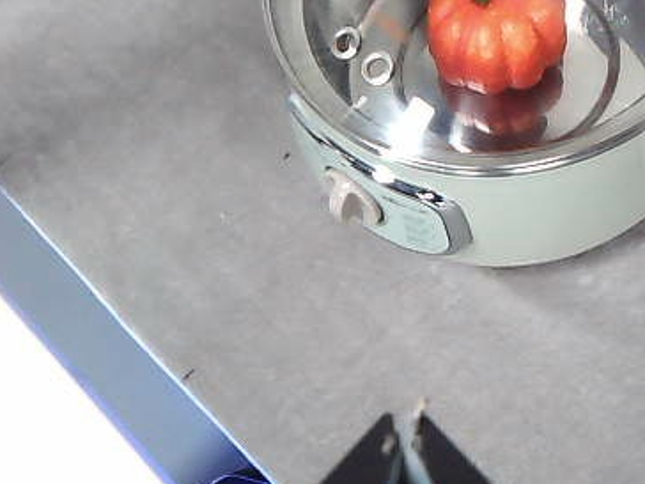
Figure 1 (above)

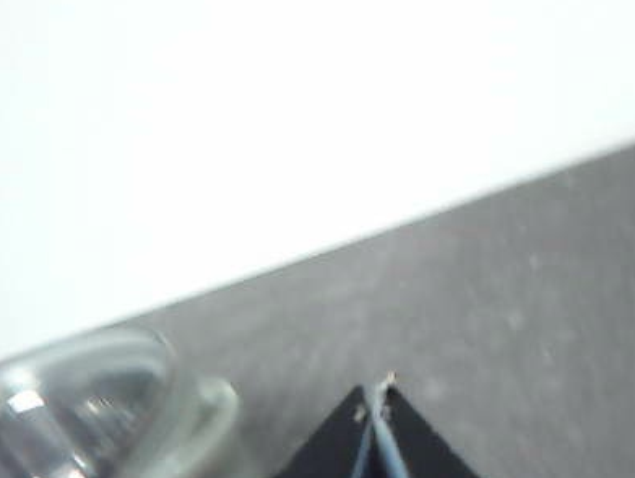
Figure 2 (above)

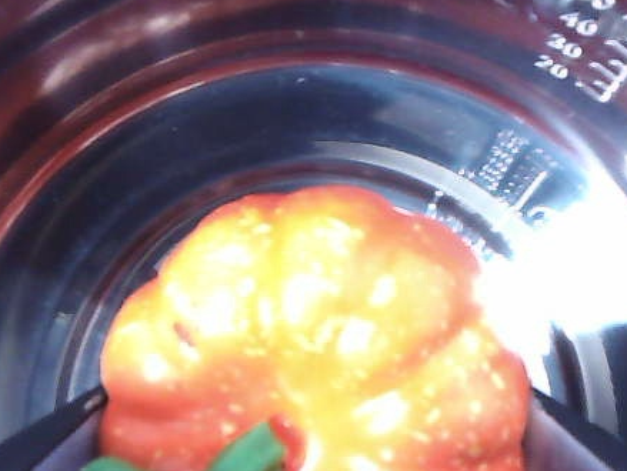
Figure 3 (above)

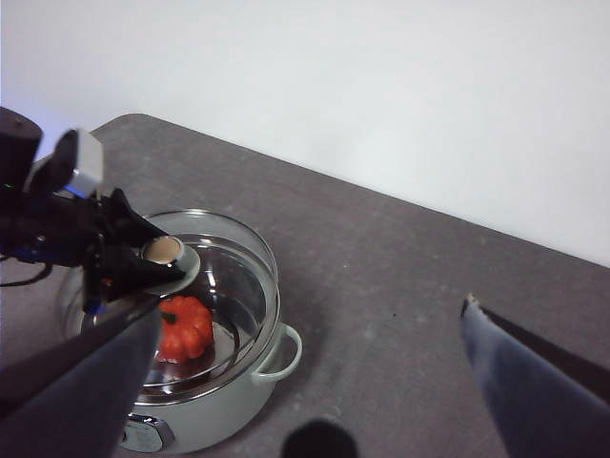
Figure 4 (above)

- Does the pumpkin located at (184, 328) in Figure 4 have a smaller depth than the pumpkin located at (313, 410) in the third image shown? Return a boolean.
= False
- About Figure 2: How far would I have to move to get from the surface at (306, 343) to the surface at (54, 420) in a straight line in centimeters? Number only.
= 24.2
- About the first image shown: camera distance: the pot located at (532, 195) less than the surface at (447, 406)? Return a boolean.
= True
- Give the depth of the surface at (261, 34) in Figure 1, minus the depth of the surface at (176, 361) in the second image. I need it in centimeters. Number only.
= 16.5
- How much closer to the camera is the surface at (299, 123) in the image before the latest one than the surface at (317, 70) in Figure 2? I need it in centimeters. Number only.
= 61.7
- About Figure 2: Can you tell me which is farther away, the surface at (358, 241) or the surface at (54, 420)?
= surface at (358, 241)
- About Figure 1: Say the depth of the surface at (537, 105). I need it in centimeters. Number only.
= 46.2
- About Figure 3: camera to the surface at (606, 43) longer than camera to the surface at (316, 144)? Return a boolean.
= False
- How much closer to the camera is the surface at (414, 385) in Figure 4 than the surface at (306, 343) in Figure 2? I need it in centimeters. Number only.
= 9.7
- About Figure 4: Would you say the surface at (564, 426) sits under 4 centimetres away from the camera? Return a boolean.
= False
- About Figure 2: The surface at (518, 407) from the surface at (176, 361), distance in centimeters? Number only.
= 21.7
